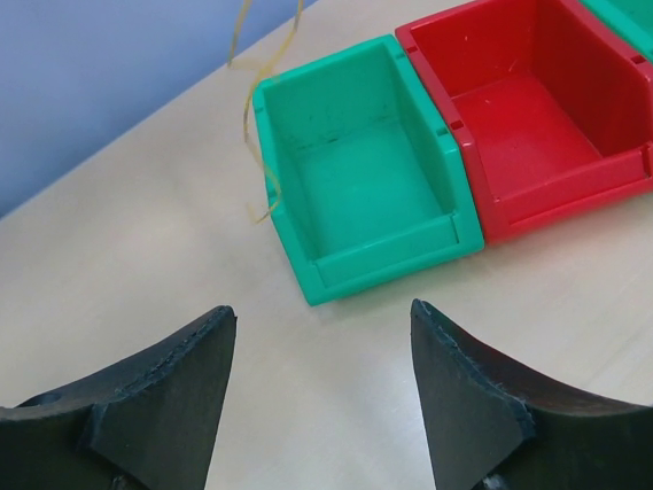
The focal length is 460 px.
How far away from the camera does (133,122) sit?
58.9cm

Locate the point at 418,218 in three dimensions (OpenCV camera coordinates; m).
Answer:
(0.068, -0.020, 0.337)

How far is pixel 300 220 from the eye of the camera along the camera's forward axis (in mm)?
313

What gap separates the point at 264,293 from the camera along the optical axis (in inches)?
13.61

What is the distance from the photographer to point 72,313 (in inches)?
15.55

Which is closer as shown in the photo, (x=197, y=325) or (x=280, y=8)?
(x=197, y=325)

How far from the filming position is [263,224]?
1.266 ft

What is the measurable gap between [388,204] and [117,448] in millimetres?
300

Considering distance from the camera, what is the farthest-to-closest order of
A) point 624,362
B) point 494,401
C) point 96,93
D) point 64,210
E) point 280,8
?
point 280,8
point 96,93
point 64,210
point 624,362
point 494,401

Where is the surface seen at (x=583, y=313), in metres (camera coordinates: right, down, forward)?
(0.155, 0.041, 0.267)

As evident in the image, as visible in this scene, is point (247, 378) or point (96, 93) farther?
point (96, 93)

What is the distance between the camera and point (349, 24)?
1.705ft

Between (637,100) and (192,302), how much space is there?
335mm

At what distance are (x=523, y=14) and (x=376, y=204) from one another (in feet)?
0.606

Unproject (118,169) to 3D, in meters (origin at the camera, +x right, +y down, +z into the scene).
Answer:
(-0.225, -0.082, 0.496)

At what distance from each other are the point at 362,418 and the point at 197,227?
226 mm

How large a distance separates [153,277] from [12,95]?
0.981ft

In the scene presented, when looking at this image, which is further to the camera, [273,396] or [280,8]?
[280,8]

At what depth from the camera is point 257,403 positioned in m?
0.298

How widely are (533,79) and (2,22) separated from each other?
516mm

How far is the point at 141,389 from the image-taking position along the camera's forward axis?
0.080 m

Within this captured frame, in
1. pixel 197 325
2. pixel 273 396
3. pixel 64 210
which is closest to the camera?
pixel 197 325

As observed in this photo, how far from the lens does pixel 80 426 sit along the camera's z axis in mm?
61
